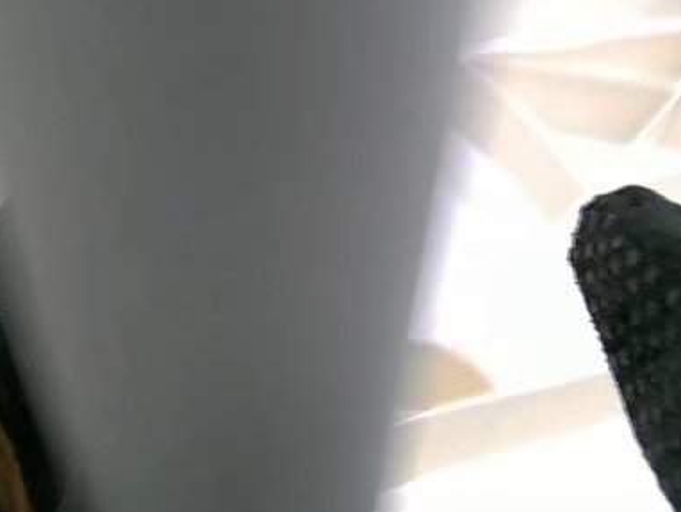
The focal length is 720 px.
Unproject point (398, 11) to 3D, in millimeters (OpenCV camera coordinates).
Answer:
(4, -17, 50)

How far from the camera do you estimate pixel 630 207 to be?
0.300 feet

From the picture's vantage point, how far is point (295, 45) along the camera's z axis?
0.049m

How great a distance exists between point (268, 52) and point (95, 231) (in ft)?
0.067

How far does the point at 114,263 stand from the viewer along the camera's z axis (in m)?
0.057

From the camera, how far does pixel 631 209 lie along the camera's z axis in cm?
9.1

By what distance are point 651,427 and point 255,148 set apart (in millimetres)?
55

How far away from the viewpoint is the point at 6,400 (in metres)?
0.061

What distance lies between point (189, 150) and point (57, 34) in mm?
13

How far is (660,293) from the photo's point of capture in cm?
8.1

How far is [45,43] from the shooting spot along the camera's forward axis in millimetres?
50

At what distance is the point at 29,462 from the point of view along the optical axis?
0.206ft

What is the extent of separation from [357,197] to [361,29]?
0.55 inches

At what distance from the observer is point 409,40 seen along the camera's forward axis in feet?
0.168

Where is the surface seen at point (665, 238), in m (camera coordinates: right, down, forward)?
(0.036, -0.002, 0.084)

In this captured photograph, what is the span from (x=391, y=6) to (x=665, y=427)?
0.178 feet

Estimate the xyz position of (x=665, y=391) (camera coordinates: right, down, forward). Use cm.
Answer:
(3.3, 1.4, 7.9)
